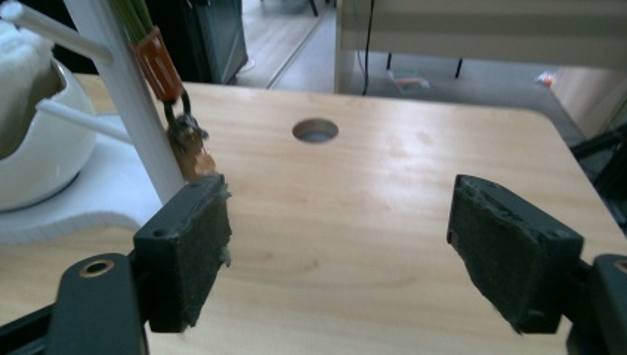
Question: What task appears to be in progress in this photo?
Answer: The gripper is open over a table near a white rack with an item hanging from it, but the exact task is not clear.

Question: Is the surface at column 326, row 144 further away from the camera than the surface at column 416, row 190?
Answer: yes

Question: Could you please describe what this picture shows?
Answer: The picture shows the two black jaws of an open gripper above a light wooden table with a round hole in it, with a white rack holding a hanging reddish-brown item and a rounded white object on the left.

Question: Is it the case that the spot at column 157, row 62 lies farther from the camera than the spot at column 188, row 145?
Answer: no

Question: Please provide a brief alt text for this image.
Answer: Open black gripper above a wooden table

